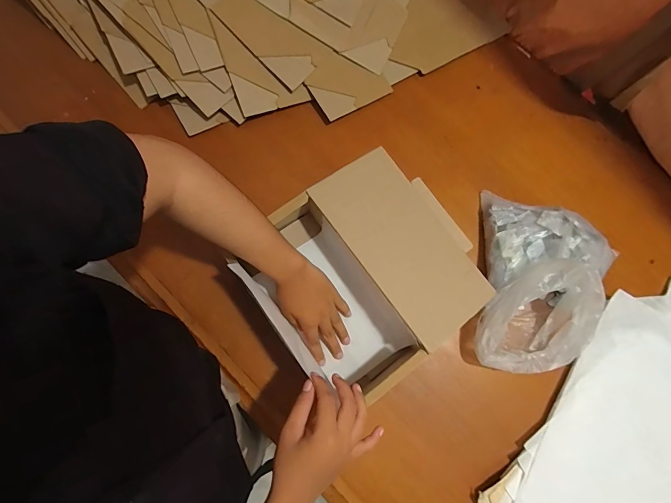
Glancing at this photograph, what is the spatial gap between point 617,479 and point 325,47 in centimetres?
80.5

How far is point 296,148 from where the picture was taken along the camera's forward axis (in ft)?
1.96

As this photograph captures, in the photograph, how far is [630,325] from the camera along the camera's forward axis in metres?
0.53

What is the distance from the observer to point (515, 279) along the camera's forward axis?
49.2cm

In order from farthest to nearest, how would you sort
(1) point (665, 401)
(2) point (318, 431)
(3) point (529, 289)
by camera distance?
(1) point (665, 401), (3) point (529, 289), (2) point (318, 431)

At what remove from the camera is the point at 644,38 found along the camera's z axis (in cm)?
47.0

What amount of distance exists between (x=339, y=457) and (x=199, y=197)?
0.957ft

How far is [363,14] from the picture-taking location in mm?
598

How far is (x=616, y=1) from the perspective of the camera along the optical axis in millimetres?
496

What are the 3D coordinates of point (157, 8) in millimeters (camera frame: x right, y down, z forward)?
(-279, -381, 545)

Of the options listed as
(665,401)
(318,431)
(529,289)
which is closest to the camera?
(318,431)

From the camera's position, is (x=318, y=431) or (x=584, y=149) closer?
(x=318, y=431)

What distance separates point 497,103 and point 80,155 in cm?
63.2

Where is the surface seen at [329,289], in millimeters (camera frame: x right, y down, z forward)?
(-8, 54, 493)

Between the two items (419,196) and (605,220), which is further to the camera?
(605,220)

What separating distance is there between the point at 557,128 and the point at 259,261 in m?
0.57

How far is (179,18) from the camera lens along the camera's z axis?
0.54 m

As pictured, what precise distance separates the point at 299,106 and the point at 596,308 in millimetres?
534

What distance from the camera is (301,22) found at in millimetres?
575

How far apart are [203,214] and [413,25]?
534 mm

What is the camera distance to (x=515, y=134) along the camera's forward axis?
606 mm

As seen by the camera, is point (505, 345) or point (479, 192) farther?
point (479, 192)

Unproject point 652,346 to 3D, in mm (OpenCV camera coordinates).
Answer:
(477, 143, 524)
